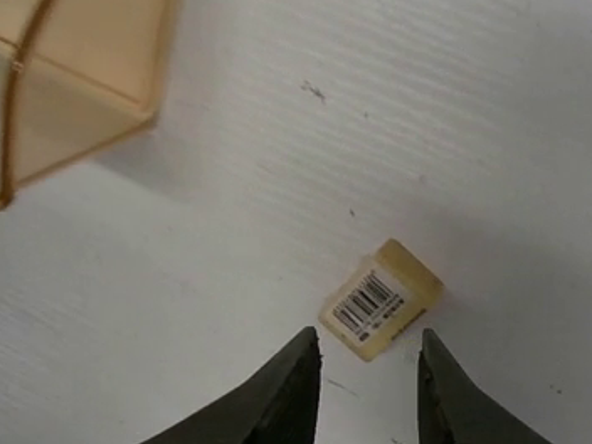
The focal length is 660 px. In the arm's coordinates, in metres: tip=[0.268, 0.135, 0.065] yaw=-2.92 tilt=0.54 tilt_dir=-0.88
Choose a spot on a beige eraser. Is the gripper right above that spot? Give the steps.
Beige eraser: pixel (392, 288)
Spot straight below the gripper: (418, 263)
Error right in the image ≈ -0.006 m
Error up in the image ≈ -0.006 m
Image right, in the arm's axes = (cos(yaw), sin(yaw)) = (cos(-2.92), sin(-2.92)) = (-0.976, -0.220)
Image up, in the arm's axes = (-sin(yaw), cos(yaw)) = (0.220, -0.976)
Move = error right × image right + error up × image up = -0.006 × (-0.976, -0.220) + (-0.006) × (0.220, -0.976) = (0.005, 0.007) m
New position = tip + move = (0.268, 0.135) + (0.005, 0.007) = (0.273, 0.142) m
Length of the move = √(0.005² + 0.007²) = 0.009 m
Lined up (within 0.02 m)? 0.009 < 0.02, so yes
